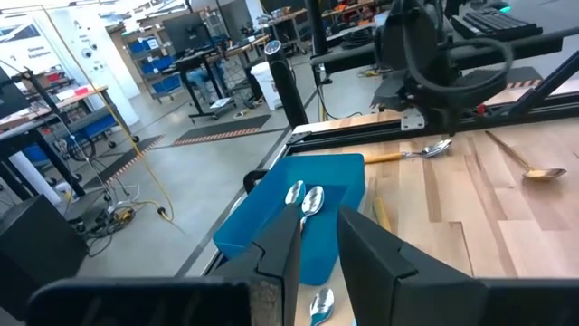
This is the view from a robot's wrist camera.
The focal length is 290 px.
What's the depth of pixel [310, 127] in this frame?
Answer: about 88.2 centimeters
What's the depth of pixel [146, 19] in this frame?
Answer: about 528.3 centimeters
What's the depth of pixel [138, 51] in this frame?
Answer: about 551.6 centimeters
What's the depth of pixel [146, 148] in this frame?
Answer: about 437.4 centimeters
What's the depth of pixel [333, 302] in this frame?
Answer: about 36.4 centimeters
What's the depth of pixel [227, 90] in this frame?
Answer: about 497.0 centimeters
